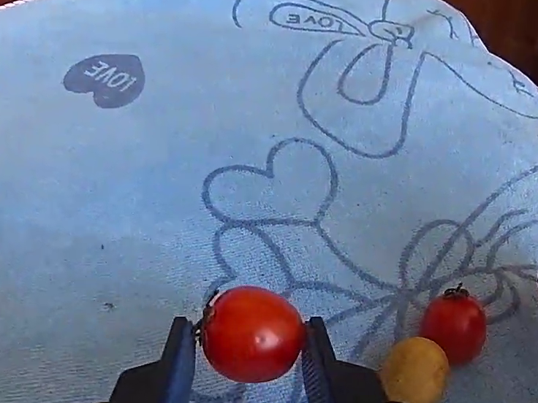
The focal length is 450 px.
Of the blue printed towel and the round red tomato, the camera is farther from the blue printed towel.
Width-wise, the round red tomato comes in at 3 cm.
